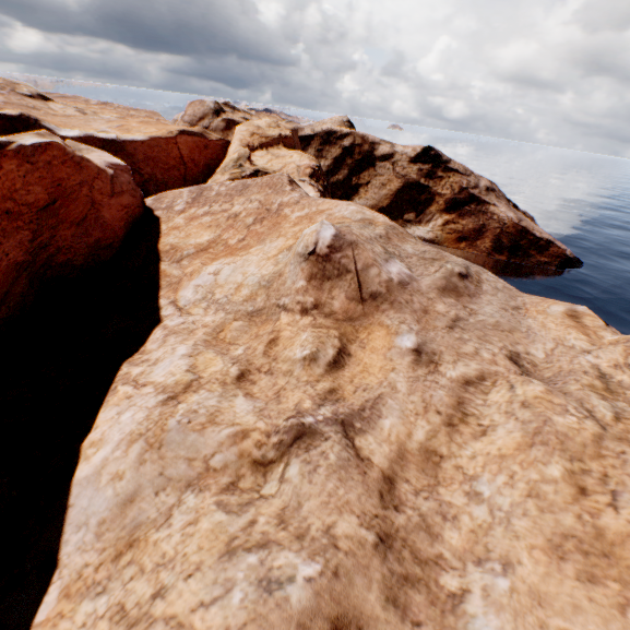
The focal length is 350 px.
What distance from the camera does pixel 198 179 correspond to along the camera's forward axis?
32.7m

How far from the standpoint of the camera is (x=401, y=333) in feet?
38.1

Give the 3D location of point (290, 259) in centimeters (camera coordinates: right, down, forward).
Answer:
(-97, -226, 1403)

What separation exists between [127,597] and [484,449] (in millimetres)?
8183

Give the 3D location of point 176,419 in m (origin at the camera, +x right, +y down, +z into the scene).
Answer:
(-3.74, 2.81, 9.46)

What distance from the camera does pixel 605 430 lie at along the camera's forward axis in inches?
331

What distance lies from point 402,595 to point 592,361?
889 cm

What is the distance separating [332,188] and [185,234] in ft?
93.5

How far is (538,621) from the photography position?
5.86m

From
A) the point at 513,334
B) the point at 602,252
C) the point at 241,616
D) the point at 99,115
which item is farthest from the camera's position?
the point at 602,252

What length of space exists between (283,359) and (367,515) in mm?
5334

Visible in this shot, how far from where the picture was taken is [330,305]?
41.4 ft

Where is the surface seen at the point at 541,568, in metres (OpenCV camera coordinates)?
(4.15, 4.64, 6.48)

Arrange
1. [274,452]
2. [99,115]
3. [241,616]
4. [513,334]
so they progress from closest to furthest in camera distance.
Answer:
[241,616] → [274,452] → [513,334] → [99,115]

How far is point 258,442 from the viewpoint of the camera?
29.7 feet

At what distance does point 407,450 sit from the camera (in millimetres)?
9106

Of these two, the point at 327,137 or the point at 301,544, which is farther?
the point at 327,137

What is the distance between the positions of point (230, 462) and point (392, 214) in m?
38.6

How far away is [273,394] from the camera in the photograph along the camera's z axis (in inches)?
409

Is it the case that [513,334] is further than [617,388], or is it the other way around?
[513,334]

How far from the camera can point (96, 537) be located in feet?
25.3

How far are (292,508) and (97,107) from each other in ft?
220

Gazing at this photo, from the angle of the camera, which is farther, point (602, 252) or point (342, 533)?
point (602, 252)
